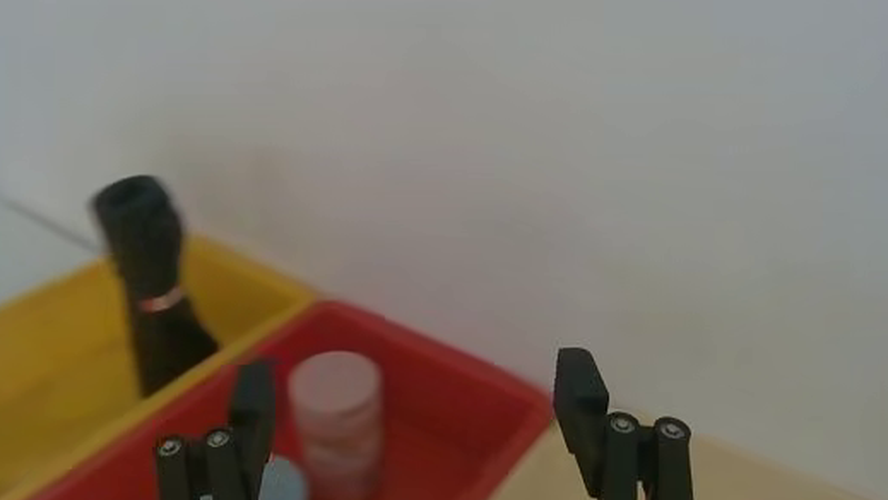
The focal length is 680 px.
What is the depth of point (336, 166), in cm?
42.4
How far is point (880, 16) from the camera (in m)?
0.232
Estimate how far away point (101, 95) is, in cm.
55.6
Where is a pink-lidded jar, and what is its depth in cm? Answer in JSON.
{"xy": [334, 386], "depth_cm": 36.7}
